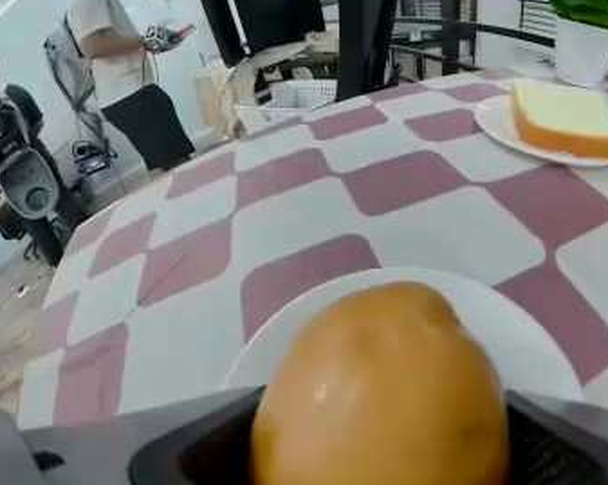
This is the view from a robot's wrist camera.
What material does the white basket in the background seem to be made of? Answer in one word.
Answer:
Plastic
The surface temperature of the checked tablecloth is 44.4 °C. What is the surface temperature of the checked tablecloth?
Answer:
The tablecloth's surface temperature is 44.4 °C.
distance from camera to the orange food at (372, 386)? Use centimetres.
Answer:
5.5
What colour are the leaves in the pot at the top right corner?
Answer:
The leaves are green.
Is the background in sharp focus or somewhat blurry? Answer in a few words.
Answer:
Somewhat blurry
Which of these two is further from the camera: the surface at (136, 320), the surface at (255, 67)?
Answer:
surface at (255, 67)
